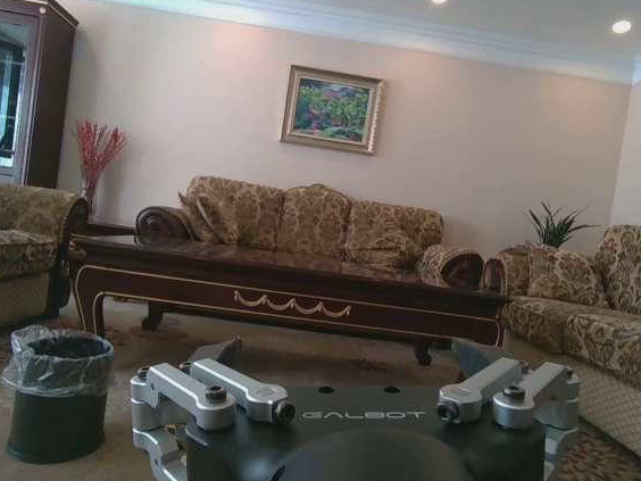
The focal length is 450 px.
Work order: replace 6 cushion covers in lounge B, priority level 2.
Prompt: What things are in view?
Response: Sofas, coffee table, bin, painting, plants, cabinet, robot gripper

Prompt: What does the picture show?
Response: A living room with patterned sofas around a dark wooden coffee table, seen from behind a robot gripper.

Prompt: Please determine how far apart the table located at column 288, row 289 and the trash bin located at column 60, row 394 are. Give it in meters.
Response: 0.83m

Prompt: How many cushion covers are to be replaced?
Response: 6 cushion covers

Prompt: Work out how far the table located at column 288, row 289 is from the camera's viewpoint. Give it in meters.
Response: 1.71m

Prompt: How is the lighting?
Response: Soft and somewhat dim indoors

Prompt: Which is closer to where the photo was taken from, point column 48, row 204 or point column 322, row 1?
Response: Point column 48, row 204

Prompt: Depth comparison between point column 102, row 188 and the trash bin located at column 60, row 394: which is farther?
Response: Point column 102, row 188

